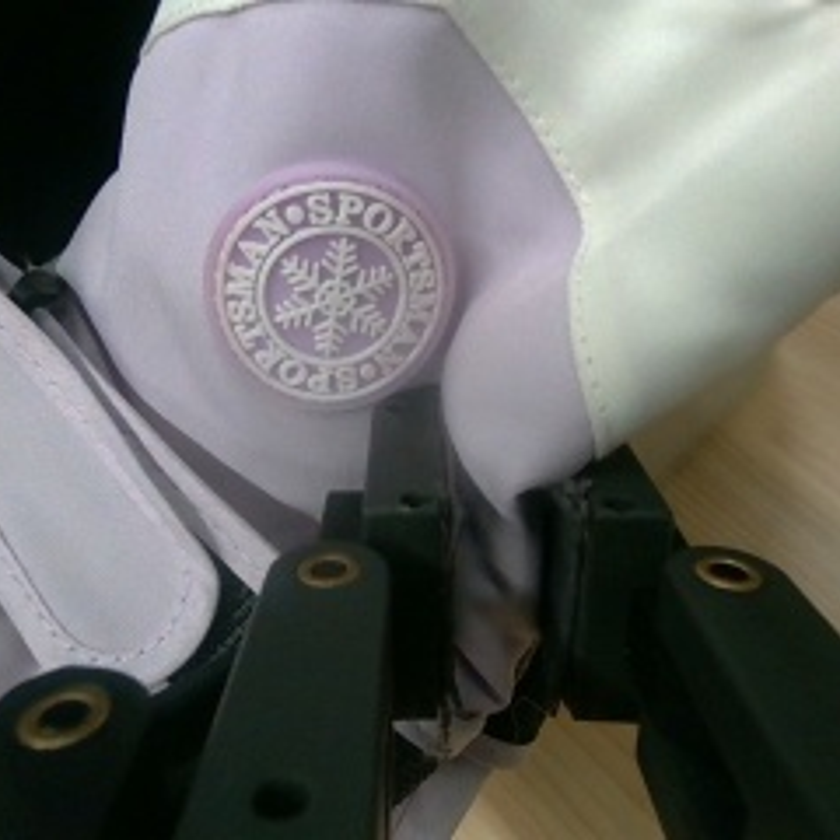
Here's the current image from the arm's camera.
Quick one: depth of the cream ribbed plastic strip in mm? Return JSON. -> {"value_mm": null}
Give a pixel on a snowflake badge, and its distance along the optical axis in mm. Return JSON. -> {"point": [327, 292], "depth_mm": 91}
